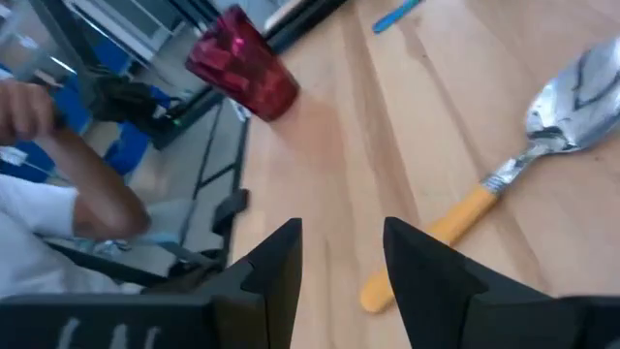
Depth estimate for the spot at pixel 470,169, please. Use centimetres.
19.1 centimeters
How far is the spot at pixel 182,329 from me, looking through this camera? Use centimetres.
3.5 centimeters
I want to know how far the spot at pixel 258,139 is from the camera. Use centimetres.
40.4 centimeters
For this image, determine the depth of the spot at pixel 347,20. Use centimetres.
40.9 centimeters
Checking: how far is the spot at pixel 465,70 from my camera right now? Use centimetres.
23.4 centimeters
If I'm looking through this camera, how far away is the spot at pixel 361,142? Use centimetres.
26.9 centimeters
